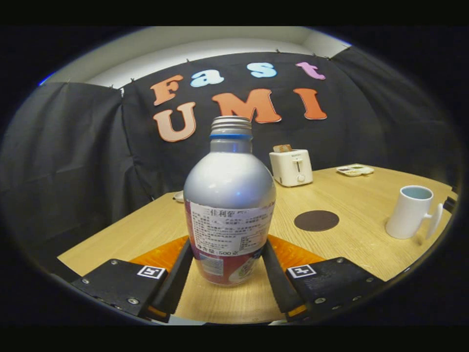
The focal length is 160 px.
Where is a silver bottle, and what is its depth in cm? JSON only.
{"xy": [228, 205], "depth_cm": 9.1}
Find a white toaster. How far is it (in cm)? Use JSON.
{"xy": [291, 167], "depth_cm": 57.1}
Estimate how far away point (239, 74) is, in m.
0.82
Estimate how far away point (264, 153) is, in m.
0.93
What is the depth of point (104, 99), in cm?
83.0
